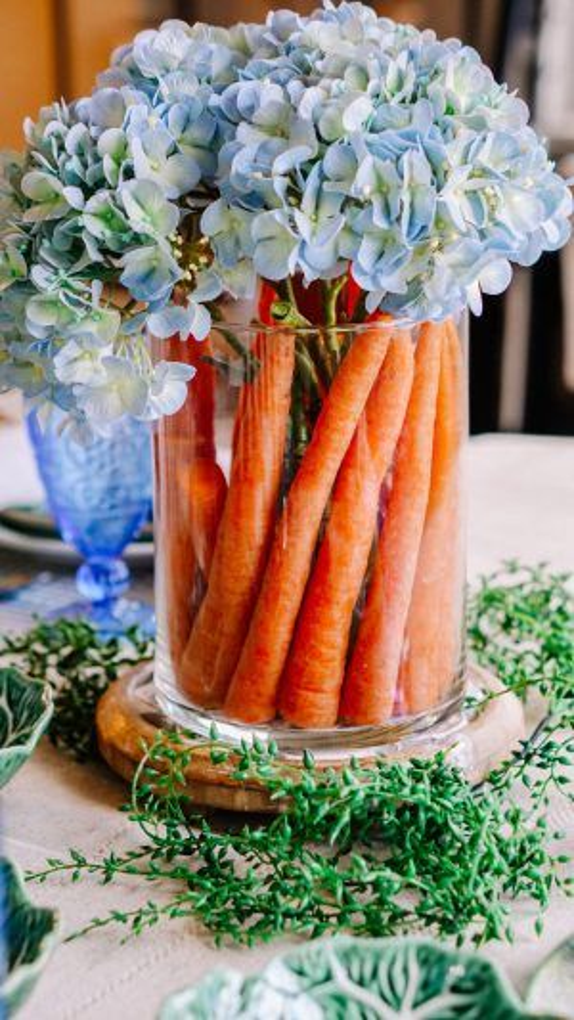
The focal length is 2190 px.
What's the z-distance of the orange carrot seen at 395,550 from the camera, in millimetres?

About 1012 millimetres.

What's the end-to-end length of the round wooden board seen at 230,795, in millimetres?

About 202 millimetres.

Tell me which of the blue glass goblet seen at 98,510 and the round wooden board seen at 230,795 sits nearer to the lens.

The round wooden board.

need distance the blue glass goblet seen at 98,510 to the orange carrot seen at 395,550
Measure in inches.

About 12.9 inches.

